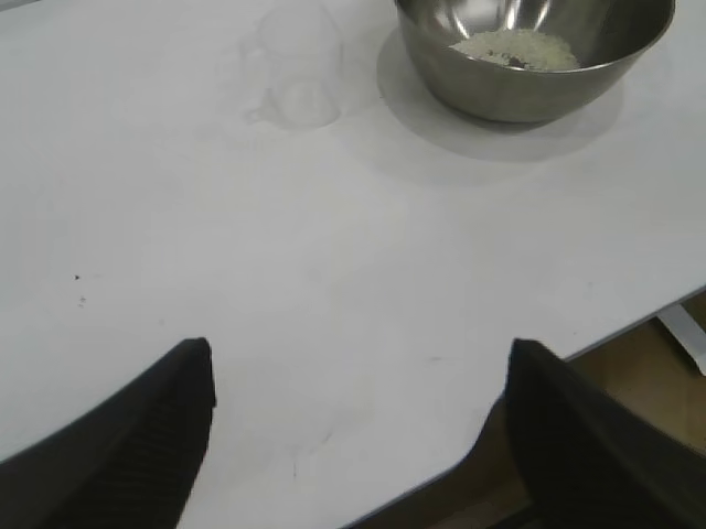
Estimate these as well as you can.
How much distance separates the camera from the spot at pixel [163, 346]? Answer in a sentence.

I'd say 36.5 cm.

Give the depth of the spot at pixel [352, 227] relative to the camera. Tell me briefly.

About 41.6 cm from the camera.

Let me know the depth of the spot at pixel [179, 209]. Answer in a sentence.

The camera is 42.7 cm from the spot at pixel [179, 209].

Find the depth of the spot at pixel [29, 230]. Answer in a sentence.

It's about 41.8 cm away.

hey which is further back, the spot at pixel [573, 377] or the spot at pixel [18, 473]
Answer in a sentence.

That's the spot at pixel [573, 377].

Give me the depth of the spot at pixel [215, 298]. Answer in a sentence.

I'd estimate 38.4 cm.

